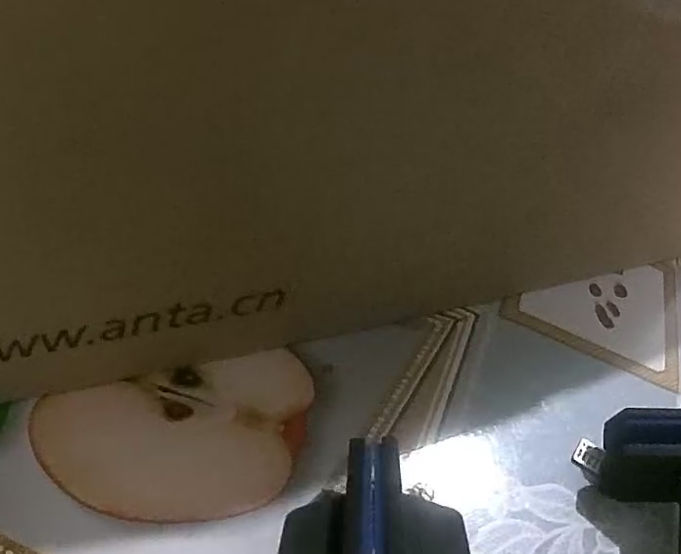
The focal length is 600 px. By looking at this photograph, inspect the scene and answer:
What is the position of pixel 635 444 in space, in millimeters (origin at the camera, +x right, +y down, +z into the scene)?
(73, 41, 133)

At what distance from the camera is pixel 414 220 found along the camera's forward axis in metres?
0.133

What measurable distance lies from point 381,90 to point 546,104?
40mm

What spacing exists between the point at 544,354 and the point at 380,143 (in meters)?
0.093

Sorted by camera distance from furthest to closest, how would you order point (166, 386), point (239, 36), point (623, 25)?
1. point (166, 386)
2. point (623, 25)
3. point (239, 36)

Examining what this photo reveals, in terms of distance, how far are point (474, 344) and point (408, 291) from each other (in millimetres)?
28

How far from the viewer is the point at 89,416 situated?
0.421 feet

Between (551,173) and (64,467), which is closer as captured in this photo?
(64,467)

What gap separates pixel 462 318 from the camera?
0.567ft

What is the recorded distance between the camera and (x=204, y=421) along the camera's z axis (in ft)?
0.440

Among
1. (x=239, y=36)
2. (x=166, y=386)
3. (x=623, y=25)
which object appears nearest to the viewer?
(x=239, y=36)

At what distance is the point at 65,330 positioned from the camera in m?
0.116

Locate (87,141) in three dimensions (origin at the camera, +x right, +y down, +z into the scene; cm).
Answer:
(-3.9, -2.1, 8.5)

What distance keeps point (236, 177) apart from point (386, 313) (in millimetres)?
70

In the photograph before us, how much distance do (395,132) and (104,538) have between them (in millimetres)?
100

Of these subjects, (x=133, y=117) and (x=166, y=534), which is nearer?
(x=133, y=117)

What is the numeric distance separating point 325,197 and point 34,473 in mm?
87

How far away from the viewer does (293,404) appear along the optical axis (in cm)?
14.2

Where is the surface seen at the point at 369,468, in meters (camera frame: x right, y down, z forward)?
(0.005, 0.035, 0.106)

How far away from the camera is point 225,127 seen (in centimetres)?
9.5

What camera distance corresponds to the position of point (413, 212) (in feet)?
0.429

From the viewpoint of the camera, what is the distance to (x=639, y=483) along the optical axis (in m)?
0.131
